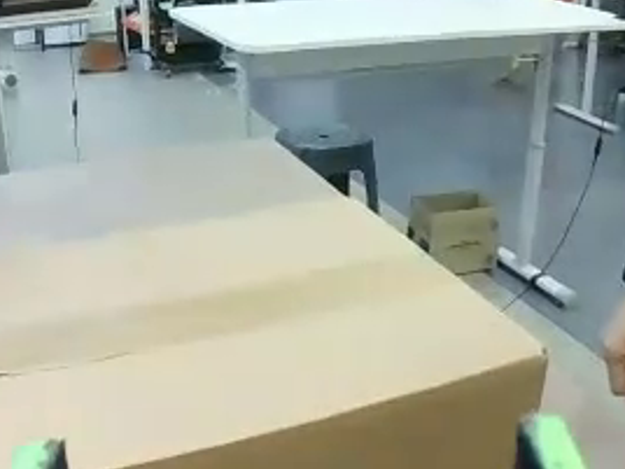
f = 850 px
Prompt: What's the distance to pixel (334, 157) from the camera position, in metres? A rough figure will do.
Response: 2.56 m

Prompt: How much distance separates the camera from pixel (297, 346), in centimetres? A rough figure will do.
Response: 45 cm

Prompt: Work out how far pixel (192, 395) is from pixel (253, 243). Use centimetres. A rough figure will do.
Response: 18 cm

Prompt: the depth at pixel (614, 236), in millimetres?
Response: 2890 mm

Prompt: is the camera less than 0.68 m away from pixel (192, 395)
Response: yep

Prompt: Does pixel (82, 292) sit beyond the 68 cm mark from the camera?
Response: nope

